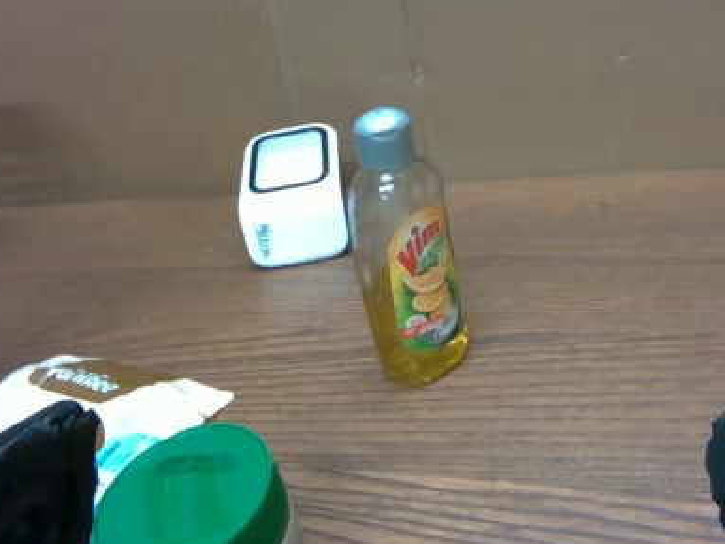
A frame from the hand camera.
Tell the distance of the fingers tips to the yellow bottle at (x=396, y=194). In m, please. Round it. Just the number.
Answer:
0.24
